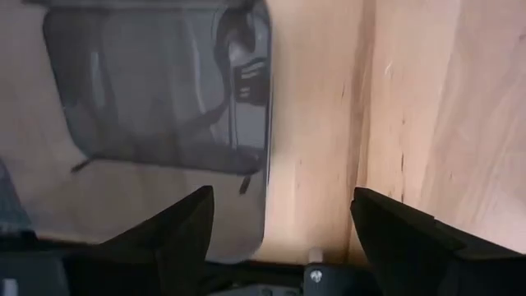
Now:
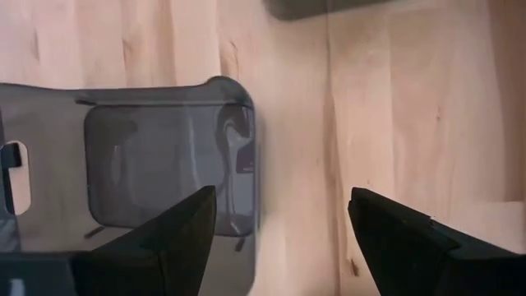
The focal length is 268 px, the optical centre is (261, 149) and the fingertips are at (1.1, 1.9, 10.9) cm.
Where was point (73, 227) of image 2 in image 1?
[58, 159]
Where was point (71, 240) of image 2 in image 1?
[58, 175]
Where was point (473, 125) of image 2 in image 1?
out of view
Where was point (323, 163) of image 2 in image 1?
[350, 94]
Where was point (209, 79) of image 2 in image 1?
out of view
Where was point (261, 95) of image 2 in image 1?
[279, 6]
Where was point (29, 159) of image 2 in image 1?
out of view
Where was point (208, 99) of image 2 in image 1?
[205, 2]
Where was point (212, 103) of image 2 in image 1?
[210, 7]
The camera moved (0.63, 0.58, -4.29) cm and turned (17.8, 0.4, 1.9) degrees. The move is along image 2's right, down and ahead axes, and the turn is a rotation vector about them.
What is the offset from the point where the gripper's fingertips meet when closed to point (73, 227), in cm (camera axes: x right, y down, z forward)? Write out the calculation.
Same point in image 1: (58, 159)
Lens distortion: small
With the camera's turn undone = (58, 159) rotated by (-17.8, -0.4, -1.9) degrees = (43, 254)
Disparity in x = 43 − 73 = -30 px
Pixels from centre = 43 − 261 = -218 px
Depth = (focal length × move right − pixels from centre × move ahead) / disparity = (268 × 0.63 − (-218) × (-4.29)) / (-30) = (168.84 − 935.22) / (-30) = -766.38 / (-30) = 25.5 cm
Right of the camera ≈ -18.2 cm
Down from the camera ≈ 7.5 cm
From the fingertips = (right, down, depth) − fingertips = (-18.2, 7.5, 25.5) − (1.1, 1.9, 10.9) = (-19.3, 5.6, 14.6) cm
Would the fingertips close on that exact spot? no
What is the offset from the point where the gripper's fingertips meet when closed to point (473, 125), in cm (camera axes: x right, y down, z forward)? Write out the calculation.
Same point in image 1: out of view, so can't triangulate
Depth ≈ 20.0 cm
Right of the camera ≈ 16.1 cm
Down from the camera ≈ -1.8 cm
From the fingertips = (right, down, depth) − fingertips = (16.1, -1.8, 20.0) − (1.1, 1.9, 10.9) = (15.0, -3.7, 9.1) cm
Would the fingertips close on that exact spot? no
